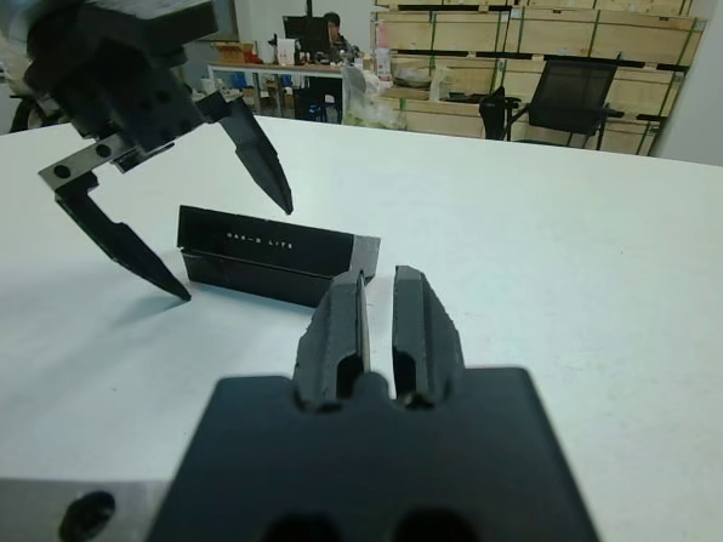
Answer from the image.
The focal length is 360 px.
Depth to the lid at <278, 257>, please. Roughly 9 in
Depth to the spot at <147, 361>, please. Roughly 7 in
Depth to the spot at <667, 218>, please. Roughly 14 in
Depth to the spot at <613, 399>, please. Roughly 6 in
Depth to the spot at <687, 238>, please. Roughly 13 in
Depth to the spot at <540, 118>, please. Roughly 83 in
